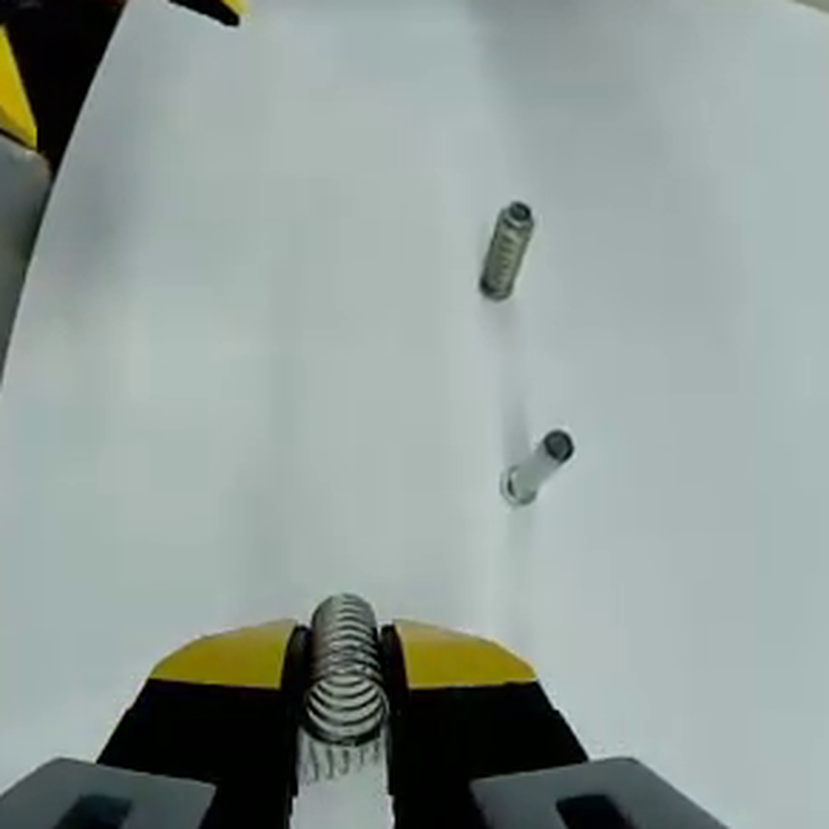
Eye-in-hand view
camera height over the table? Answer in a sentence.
The camera is at 9.7 in.
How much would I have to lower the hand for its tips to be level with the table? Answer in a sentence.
The drop is 4.2 in.
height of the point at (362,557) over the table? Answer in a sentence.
It's 0.0 in up.
